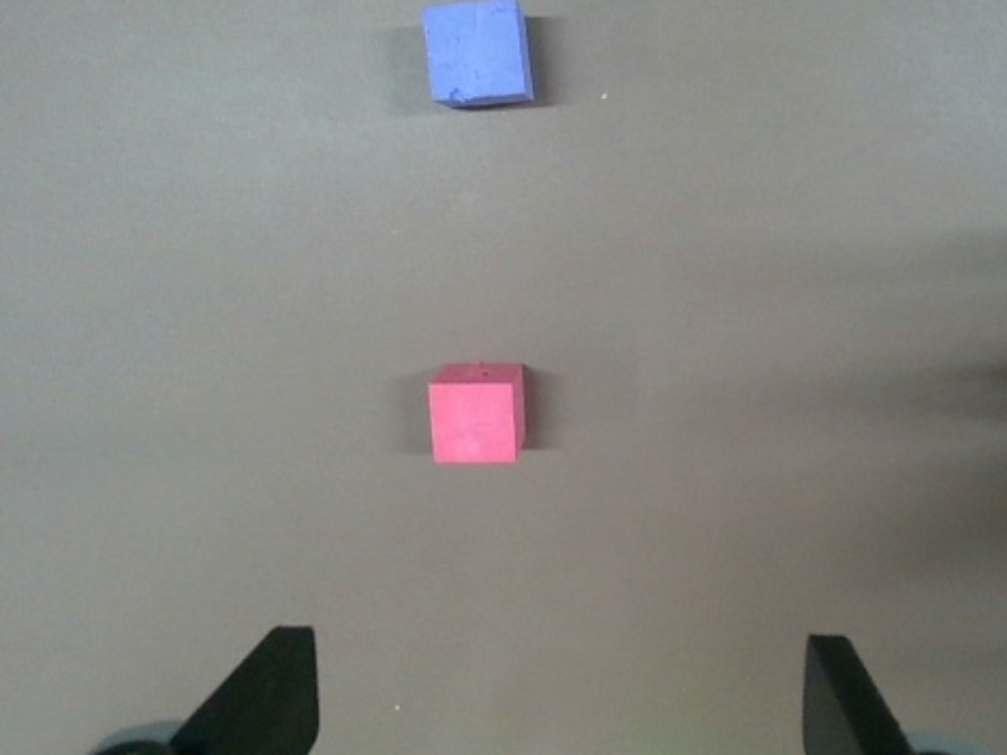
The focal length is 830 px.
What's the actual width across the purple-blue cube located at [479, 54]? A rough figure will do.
approx. 7 cm
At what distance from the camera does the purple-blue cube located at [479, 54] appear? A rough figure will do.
approx. 53 cm
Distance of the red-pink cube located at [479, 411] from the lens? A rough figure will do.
approx. 59 cm
